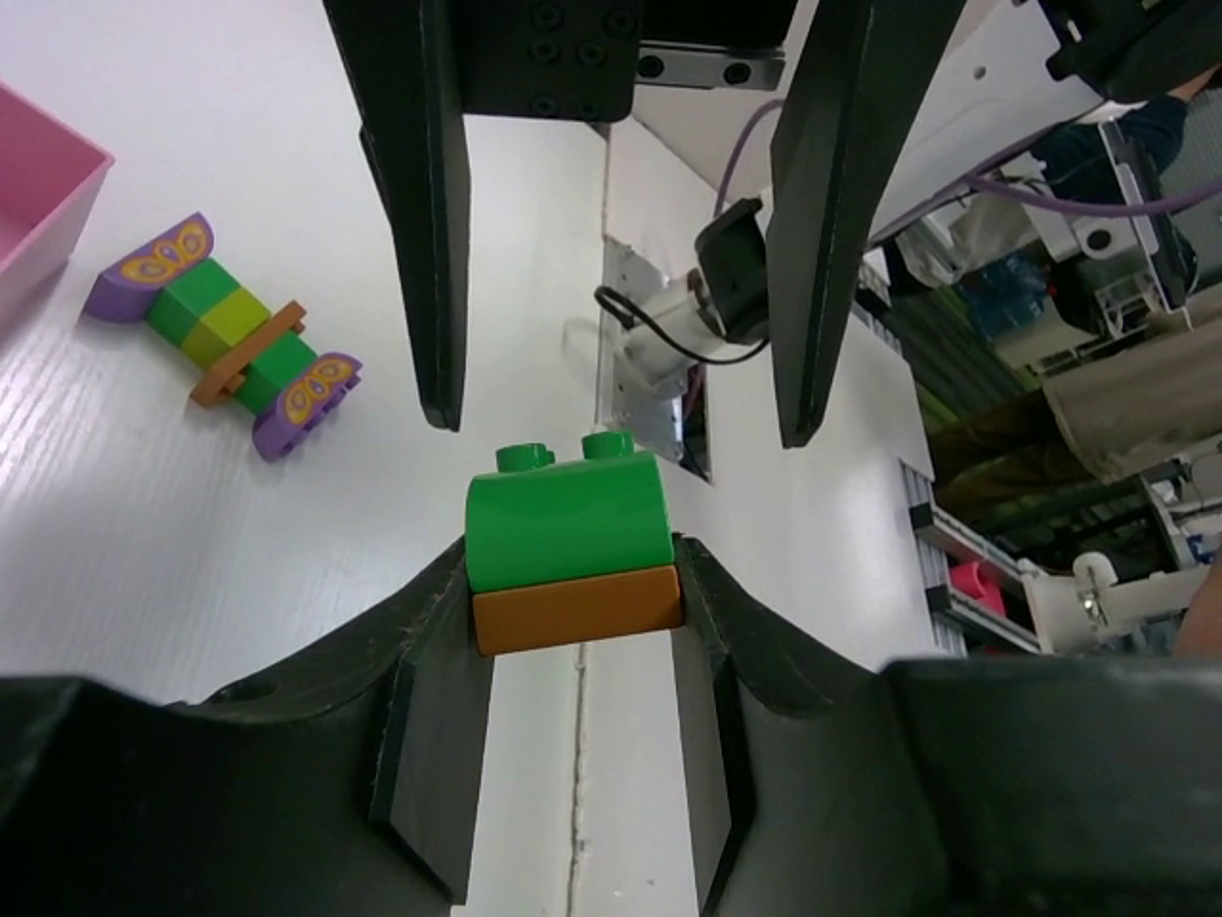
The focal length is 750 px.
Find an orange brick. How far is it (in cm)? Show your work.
Position in the image: (621, 602)
Edge pixels: (477, 626), (679, 595)
Span in pixels = √((679 − 477)² + (626 − 595)²) = 204 px
True span ≈ 3.2 cm
Depth = focal length × true span ÷ span in pixels = 750 × 3.2 ÷ 204 = 11.8 cm
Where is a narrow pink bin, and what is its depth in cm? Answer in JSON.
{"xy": [52, 170], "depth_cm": 30.6}
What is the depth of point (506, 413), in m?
0.507
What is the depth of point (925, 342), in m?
3.982
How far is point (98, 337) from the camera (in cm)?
34.0
